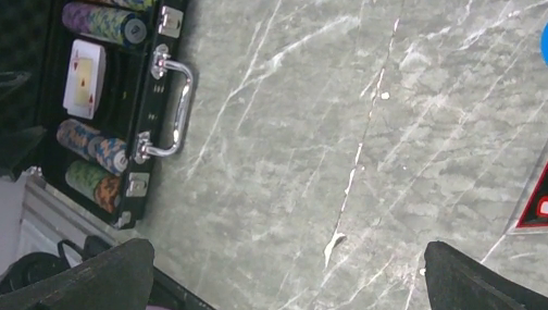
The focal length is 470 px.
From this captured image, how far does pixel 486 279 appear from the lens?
0.101 meters

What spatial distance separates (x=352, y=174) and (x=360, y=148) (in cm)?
2.3

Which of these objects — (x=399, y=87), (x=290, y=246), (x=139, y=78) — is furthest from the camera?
(x=139, y=78)

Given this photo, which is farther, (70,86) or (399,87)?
(70,86)

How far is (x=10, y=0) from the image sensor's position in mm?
621

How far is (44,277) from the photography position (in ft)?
1.593

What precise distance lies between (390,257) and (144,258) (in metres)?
0.266

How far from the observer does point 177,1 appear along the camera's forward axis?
0.520m

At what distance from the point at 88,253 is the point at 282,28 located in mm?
397

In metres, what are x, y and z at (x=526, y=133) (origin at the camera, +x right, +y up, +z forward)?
(0.172, 0.015, 0.311)

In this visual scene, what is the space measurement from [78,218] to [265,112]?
35.7 centimetres

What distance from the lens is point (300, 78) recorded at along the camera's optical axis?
437mm

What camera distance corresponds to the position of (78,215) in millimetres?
667

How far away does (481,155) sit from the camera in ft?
1.082

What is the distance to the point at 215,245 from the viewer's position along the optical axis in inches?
19.55

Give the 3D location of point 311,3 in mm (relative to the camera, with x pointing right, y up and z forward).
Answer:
(35, 135, 433)

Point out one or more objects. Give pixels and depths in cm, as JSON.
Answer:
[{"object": "chrome handle", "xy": [184, 110], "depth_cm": 52.7}]

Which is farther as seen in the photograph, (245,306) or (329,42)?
(245,306)
